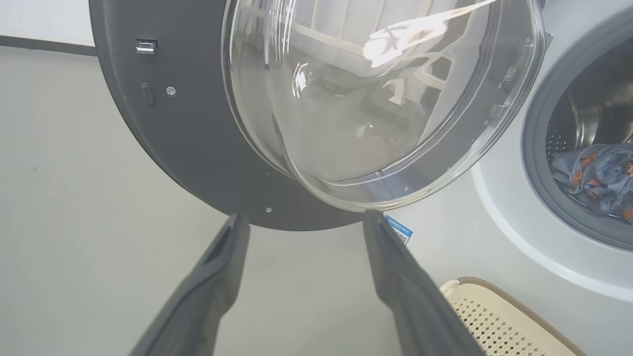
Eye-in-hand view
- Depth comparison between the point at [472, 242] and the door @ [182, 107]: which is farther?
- The point at [472, 242] is the farther one.
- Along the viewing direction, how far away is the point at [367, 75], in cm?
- About 23.9 cm.
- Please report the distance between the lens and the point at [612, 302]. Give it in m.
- Estimated at 0.437 m.
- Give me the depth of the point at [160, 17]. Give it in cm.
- 19.0 cm from the camera.
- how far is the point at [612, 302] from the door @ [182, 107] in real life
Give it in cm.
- Around 65.3 cm.
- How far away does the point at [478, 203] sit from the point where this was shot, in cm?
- 51.2 cm from the camera.
